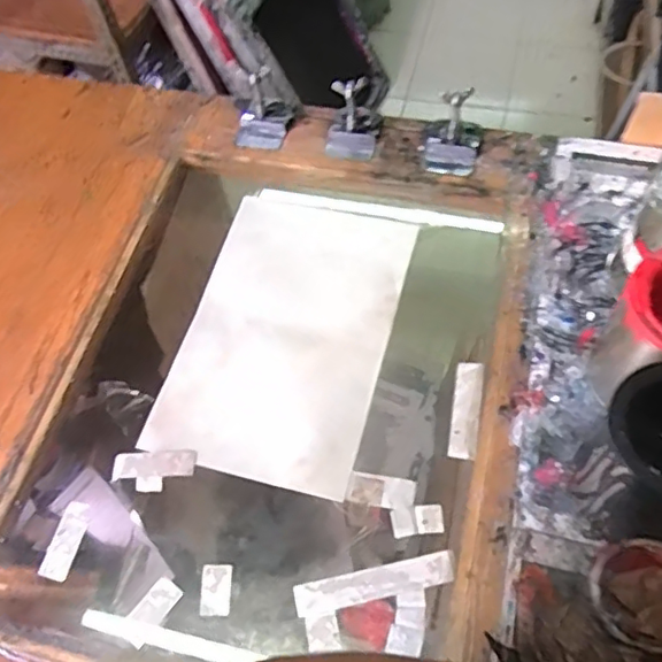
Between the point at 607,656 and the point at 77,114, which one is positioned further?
the point at 77,114

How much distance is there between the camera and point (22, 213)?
2.477ft

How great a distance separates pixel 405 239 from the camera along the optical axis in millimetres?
711

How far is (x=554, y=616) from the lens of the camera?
1.716ft

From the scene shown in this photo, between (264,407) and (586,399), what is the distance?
30.4 cm

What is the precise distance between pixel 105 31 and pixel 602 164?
3.576 feet

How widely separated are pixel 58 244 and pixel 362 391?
378 millimetres

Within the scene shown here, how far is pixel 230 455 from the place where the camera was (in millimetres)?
629

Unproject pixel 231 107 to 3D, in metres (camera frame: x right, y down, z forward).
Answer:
(-0.125, -0.281, 0.826)

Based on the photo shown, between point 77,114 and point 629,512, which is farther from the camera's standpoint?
point 77,114

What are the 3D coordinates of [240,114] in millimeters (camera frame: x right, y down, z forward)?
(-110, -263, 799)

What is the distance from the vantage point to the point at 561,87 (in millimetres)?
1750

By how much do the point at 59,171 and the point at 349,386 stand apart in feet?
1.457

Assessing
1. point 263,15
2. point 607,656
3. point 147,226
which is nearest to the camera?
point 607,656

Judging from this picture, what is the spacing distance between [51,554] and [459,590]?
35.7 centimetres

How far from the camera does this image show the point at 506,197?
736 millimetres

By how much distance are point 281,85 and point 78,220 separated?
88.2 cm

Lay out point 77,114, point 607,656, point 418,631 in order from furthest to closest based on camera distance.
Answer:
point 77,114, point 418,631, point 607,656

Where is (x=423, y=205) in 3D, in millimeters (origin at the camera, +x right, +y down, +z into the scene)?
(104, -141, 737)

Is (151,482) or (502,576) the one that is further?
(151,482)

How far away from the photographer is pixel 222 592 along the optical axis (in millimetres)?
565

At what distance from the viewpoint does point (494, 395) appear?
2.053ft

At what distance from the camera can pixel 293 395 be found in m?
0.641
